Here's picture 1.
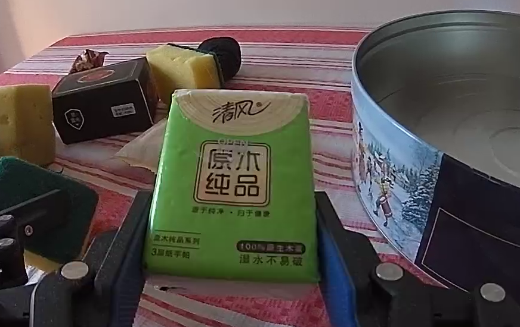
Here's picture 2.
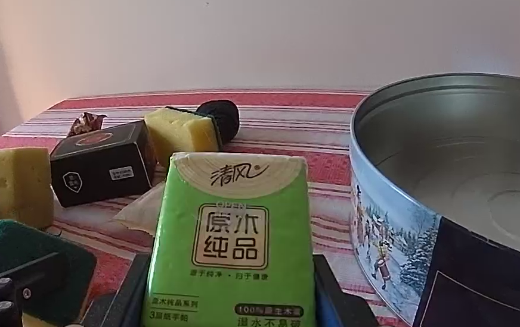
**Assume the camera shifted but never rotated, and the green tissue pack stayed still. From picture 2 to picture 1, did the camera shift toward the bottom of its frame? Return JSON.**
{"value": "yes"}

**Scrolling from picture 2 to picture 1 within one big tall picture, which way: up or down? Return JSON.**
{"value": "down"}

